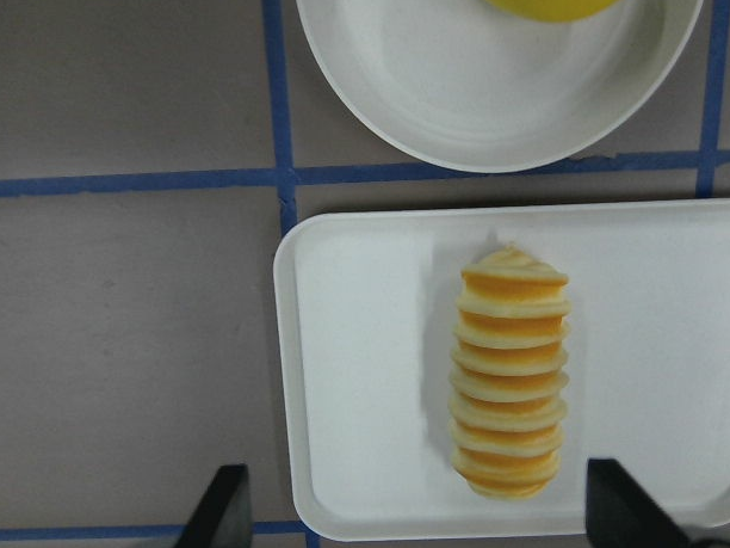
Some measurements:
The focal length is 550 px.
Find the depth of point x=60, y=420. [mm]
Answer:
Approx. 361 millimetres.
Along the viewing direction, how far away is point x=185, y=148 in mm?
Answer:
Approx. 310 millimetres.
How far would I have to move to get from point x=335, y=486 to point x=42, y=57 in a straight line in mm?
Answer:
Approx. 307 millimetres.
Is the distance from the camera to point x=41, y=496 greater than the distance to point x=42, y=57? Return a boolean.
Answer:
True
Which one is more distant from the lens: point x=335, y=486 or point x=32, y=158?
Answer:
Point x=335, y=486.
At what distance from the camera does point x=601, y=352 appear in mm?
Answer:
Approx. 337 millimetres.
